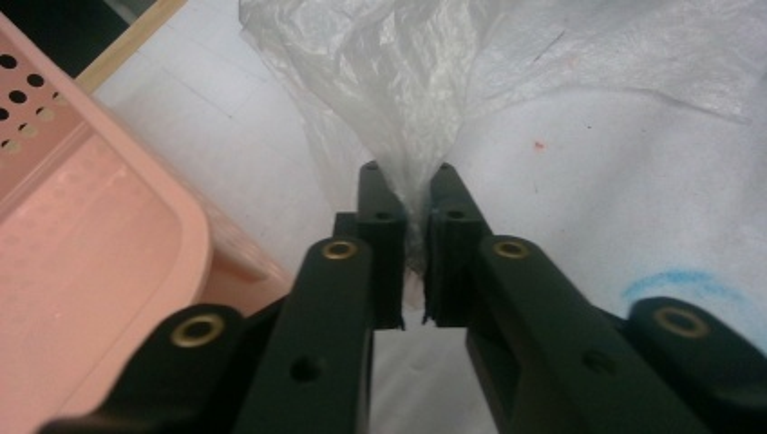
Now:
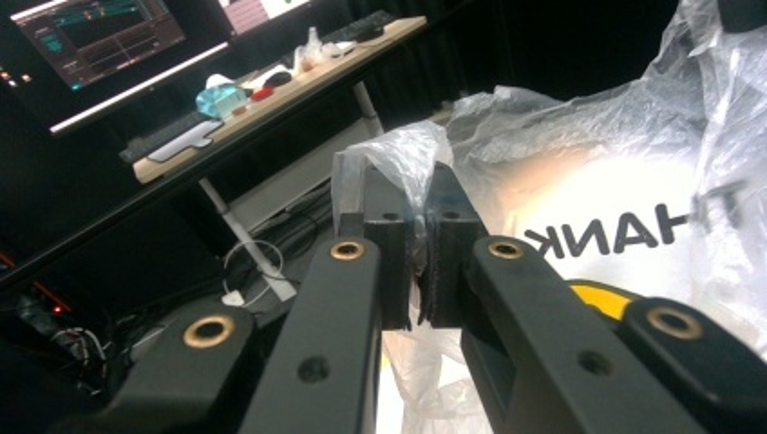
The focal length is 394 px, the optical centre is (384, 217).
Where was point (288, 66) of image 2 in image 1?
out of view
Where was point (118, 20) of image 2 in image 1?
out of view
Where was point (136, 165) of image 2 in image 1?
out of view
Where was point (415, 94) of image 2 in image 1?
out of view
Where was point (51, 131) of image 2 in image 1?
out of view
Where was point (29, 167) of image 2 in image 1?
out of view
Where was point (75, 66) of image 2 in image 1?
out of view
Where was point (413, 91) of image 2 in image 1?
out of view
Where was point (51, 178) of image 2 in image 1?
out of view
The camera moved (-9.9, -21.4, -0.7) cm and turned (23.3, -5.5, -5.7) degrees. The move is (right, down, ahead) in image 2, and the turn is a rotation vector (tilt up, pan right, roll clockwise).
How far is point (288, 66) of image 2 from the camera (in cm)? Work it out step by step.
Same point in image 1: out of view, so can't triangulate
Depth by eye ≈ 133.9 cm
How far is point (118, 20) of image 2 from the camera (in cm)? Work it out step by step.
Same point in image 1: out of view, so can't triangulate
Depth by eye ≈ 115.9 cm
